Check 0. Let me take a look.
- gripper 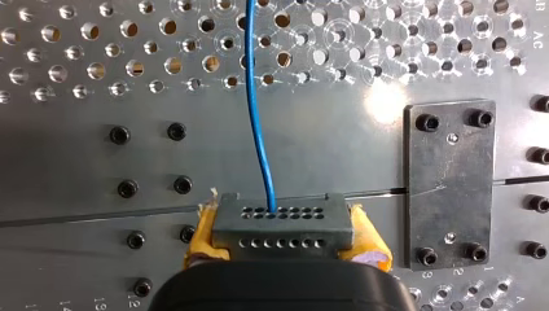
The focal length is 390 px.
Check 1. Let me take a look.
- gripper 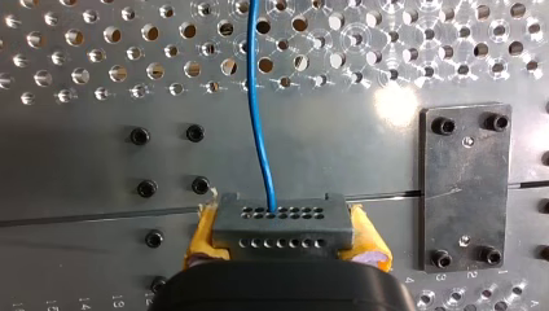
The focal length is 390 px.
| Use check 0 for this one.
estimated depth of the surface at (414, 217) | 23.2 centimeters |
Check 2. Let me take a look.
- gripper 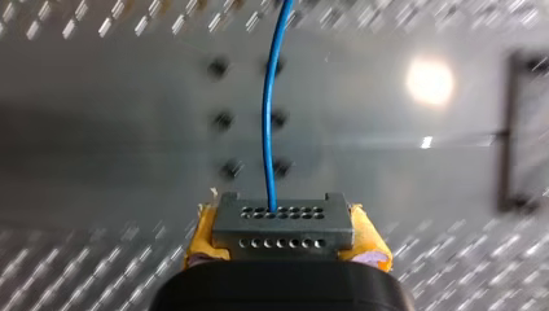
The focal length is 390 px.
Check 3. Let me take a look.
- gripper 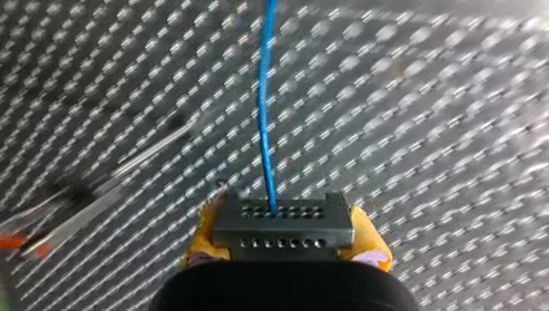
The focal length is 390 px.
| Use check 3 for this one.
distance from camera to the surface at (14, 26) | 30.5 centimeters |
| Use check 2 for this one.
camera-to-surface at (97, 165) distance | 23.1 centimeters |
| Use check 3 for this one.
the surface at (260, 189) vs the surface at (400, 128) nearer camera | the surface at (400, 128) |
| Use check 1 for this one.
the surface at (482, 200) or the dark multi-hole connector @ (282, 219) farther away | the surface at (482, 200) |
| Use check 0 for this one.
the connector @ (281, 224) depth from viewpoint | 11.1 centimeters |
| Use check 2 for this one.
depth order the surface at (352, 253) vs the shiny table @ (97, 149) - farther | the shiny table @ (97, 149) |
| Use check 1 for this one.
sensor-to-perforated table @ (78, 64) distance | 21.0 centimeters |
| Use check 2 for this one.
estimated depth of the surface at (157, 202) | 23.6 centimeters |
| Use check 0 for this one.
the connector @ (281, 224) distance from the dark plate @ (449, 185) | 15.4 centimeters |
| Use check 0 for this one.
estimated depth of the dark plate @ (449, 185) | 22.8 centimeters |
